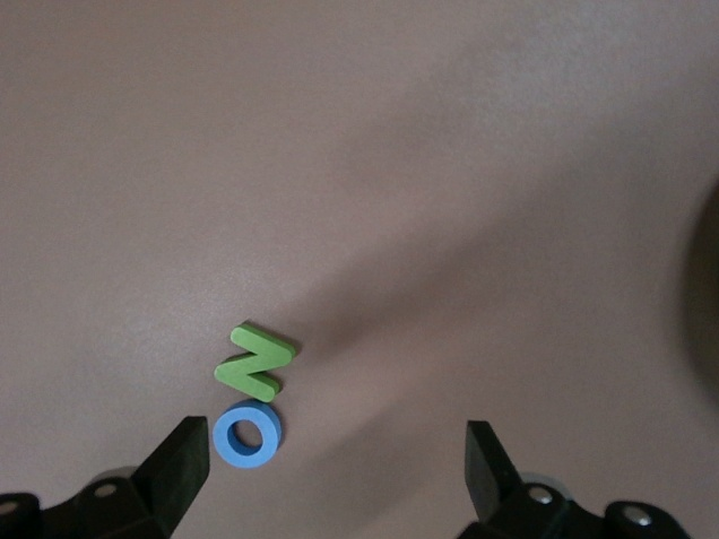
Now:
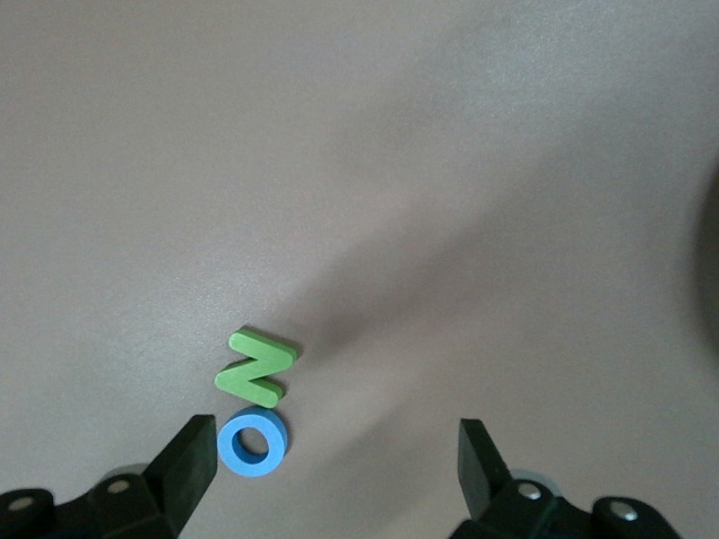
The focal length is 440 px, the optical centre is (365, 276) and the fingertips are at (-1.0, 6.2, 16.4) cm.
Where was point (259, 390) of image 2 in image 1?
[257, 384]
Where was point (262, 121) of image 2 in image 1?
[276, 124]
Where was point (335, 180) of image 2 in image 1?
[343, 186]
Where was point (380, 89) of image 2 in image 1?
[392, 101]
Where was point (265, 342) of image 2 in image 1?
[265, 338]
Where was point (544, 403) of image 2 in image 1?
[533, 410]
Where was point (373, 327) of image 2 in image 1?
[372, 329]
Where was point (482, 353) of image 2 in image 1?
[476, 359]
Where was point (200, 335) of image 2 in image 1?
[203, 327]
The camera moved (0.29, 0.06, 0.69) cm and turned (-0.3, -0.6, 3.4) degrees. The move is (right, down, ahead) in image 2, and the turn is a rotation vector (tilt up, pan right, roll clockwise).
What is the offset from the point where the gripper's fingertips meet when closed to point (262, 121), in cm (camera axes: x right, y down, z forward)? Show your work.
In image 1: (276, 124)
Lens distortion: small
Corrected for the turn = (276, 124) rotated by (0.3, 0.6, -3.4) degrees = (272, 127)
Shift in x = 272 - 262 = 10 px
Pixels from centre = 272 - 365 = -93 px
Depth = (focal length * move right - pixels from centre * move ahead) / shift = (440 * 0.29 - (-93) * 0.69) / 10 = (127.6 - (-64.17)) / 10 = 191.77 / 10 = 19.2 cm
Right of the camera = (x - centre x) * depth / focal length = (262 - 365) * 19.2 / 440 = -4.5 cm
Down from the camera = (y - centre y) * depth / focal length = (121 - 276) * 19.2 / 440 = -6.8 cm
From the fingertips = (right, down, depth) - fingertips = (-4.5, -6.8, 19.2) - (-1.0, 6.2, 16.4) = (-3.5, -13.0, 2.8) cm
If I closed now, would that point be between the fingertips? no
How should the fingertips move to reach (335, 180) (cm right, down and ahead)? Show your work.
In image 1: (343, 186)
Lens distortion: small
Corrected for the turn = (343, 186) rotated by (0.3, 0.6, -3.4) degrees = (342, 185)
Shift in x = 342 - 335 = 7 px, too small to triangulate
Depth ≈ 20.0 cm
Right of the camera = (x - centre x) * depth / focal length = (335 - 365) * 20.0 / 440 = -1.4 cm
Down from the camera = (y - centre y) * depth / focal length = (180 - 276) * 20.0 / 440 = -4.4 cm
From the fingertips = (right, down, depth) - fingertips = (-1.4, -4.4, 20.0) - (-1.0, 6.2, 16.4) = (-0.4, -10.6, 3.6) cm
If I closed now, would that point be between the fingertips? no
